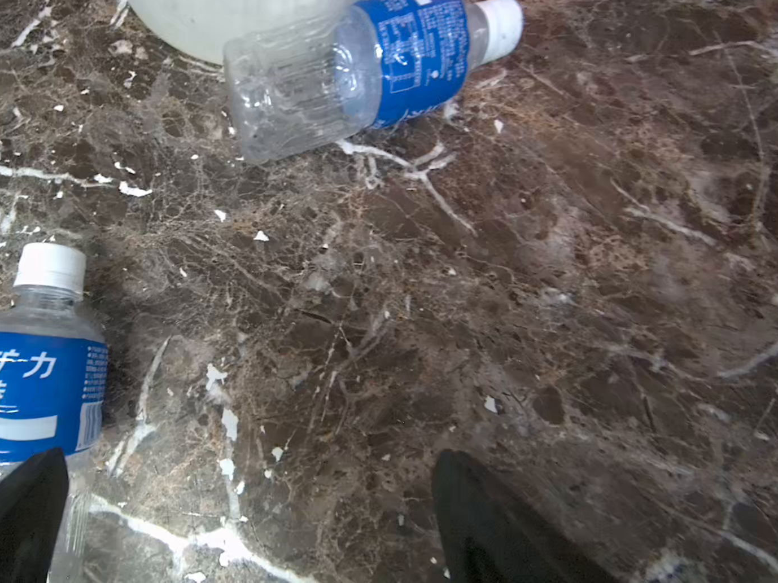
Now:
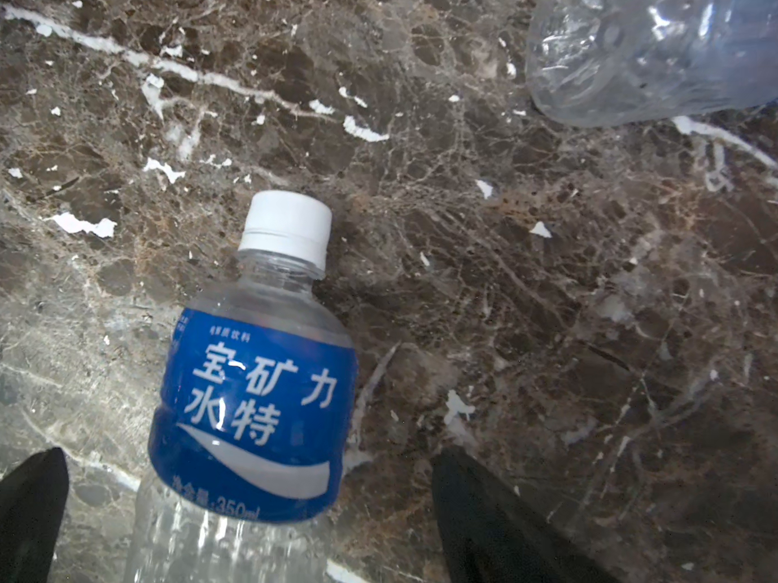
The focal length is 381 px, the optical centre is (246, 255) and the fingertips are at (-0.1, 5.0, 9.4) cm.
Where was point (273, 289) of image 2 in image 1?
[38, 309]
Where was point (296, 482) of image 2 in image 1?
[24, 429]
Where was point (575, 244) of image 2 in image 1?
[285, 241]
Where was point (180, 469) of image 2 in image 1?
out of view
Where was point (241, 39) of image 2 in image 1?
[42, 140]
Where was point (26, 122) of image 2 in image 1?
out of view
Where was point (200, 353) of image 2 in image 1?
out of view
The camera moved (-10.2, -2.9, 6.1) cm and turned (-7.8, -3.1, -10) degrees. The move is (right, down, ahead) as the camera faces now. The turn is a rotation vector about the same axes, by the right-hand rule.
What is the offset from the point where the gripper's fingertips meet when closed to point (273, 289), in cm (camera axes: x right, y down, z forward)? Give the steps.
Match in image 1: (38, 309)
Lens distortion: small
Without the rotation = (38, 309) rotated by (7.8, 3.1, 10) degrees = (63, 222)
Disparity in x = 63 - 273 = -210 px
Pixels from centre = 63 - 246 = -183 px
Depth = (focal length * move right - pixels from centre * move ahead) / disparity = (381 * (-10.2) - (-183) * 6.1) / (-210) = (-3886.2 - (-1116.3)) / (-210) = -2769.9 / (-210) = 13.2 cm
Right of the camera = (x - centre x) * depth / focal length = (273 - 246) * 13.2 / 381 = 0.9 cm
Down from the camera = (y - centre y) * depth / focal length = (289 - 255) * 13.2 / 381 = 1.2 cm
From the fingertips = (right, down, depth) - fingertips = (0.9, 1.2, 13.2) - (-0.1, 5.0, 9.4) = (1.0, -3.8, 3.8) cm
Between the fingers? no
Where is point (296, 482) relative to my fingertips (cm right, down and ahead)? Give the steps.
Match in image 1: (24, 429)
Lens distortion: small
Without the rotation = (24, 429) rotated by (7.8, 3.1, 10) degrees = (39, 330)
Disparity in x = 39 - 296 = -257 px
Pixels from centre = 39 - 246 = -207 px
Depth = (focal length * move right - pixels from centre * move ahead) / disparity = (381 * (-10.2) - (-207) * 6.1) / (-257) = (-3886.2 - (-1262.7)) / (-257) = -2623.5 / (-257) = 10.2 cm
Right of the camera ~ 1.3 cm
Down from the camera ~ 5.7 cm
From the fingertips = (right, down, depth) - fingertips = (1.3, 5.7, 10.2) - (-0.1, 5.0, 9.4) = (1.4, 0.7, 0.8) cm
Between the fingers? yes
